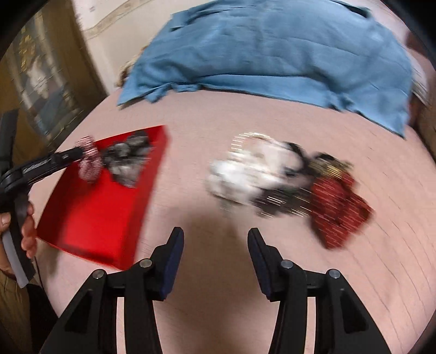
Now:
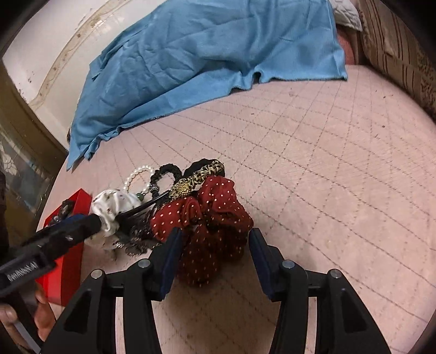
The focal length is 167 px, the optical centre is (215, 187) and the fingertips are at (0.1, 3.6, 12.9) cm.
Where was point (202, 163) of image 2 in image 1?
[326, 157]
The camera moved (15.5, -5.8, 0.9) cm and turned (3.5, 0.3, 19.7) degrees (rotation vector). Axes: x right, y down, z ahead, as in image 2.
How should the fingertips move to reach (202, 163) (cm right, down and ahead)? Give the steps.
In image 1: (326, 157)
Lens distortion: too large to triangulate
Depth ≈ 20.2 cm
Right of the camera = (x − centre x) × depth / focal length = (202 − 215) × 20.2 / 167 = -1.6 cm
Down from the camera = (y − centre y) × depth / focal length = (163 − 187) × 20.2 / 167 = -2.9 cm
From the fingertips = (right, down, depth) − fingertips = (-1.6, -2.9, 20.2) − (0.1, 3.6, 12.9) = (-1.7, -6.5, 7.3) cm
Between the fingers? no
